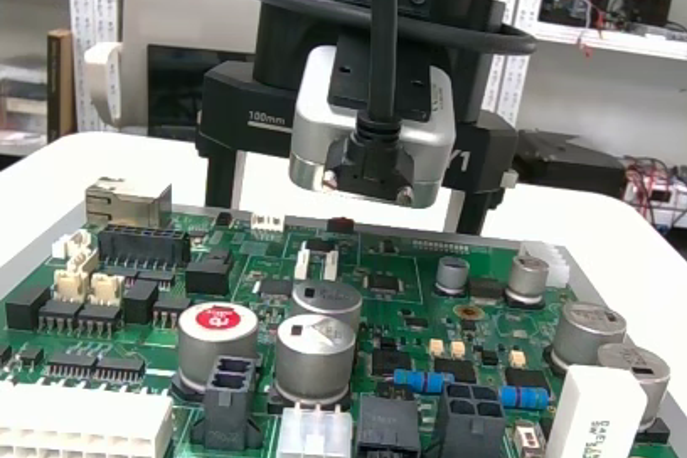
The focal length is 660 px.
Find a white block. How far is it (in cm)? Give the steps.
Location: (593, 428)
Edges: (554, 419), (632, 441)
Apparent size = √((632 - 554)² + (441 - 419)²) = 81 px
Physical size ≈ 1.5 cm
Depth = focal length × physical size / apparent size = 660 × 1.5 / 81 = 12.2 cm
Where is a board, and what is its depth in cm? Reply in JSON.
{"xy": [413, 263], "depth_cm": 23.4}
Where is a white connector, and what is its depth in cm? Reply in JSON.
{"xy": [58, 428], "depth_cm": 11.6}
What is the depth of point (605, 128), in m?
2.72
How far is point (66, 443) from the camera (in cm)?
11.7
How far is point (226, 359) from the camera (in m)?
0.14
